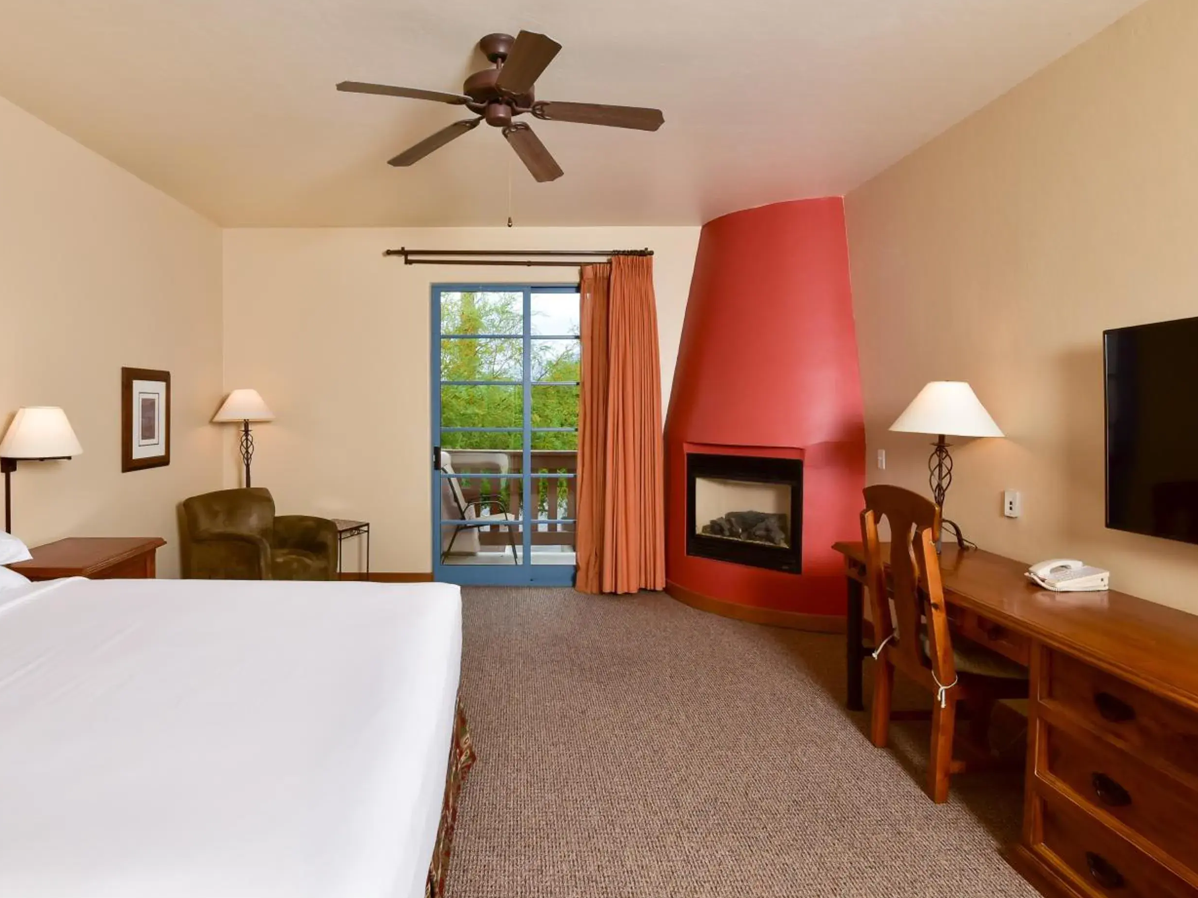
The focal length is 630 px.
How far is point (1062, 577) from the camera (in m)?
2.043
